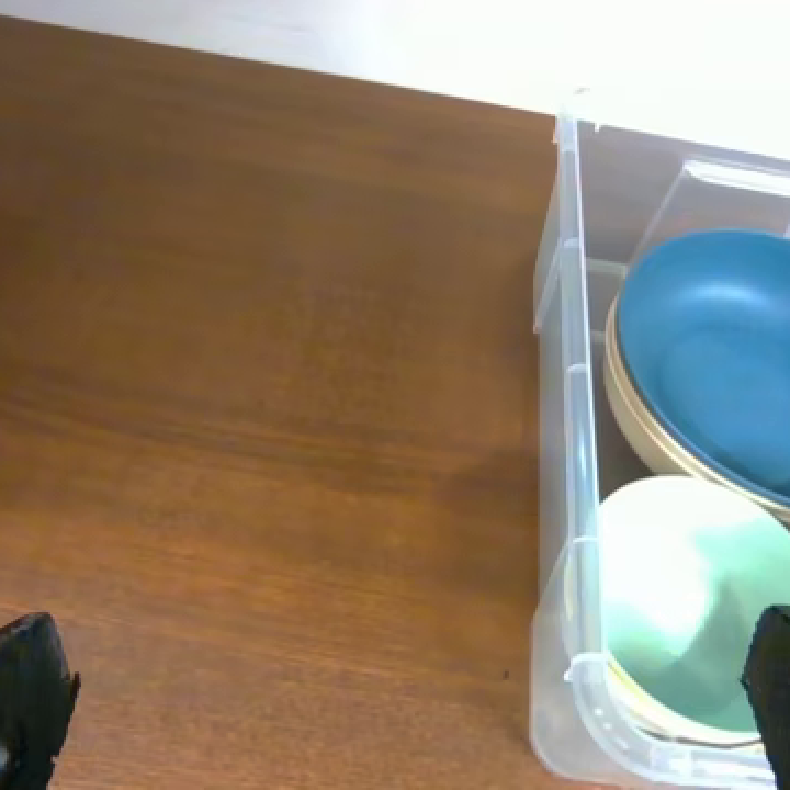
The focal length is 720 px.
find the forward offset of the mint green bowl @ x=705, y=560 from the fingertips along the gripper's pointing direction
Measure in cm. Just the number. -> 22.2
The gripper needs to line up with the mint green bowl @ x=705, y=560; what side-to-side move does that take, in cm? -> right by 14.9
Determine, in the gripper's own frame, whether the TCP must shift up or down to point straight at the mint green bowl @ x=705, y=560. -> down
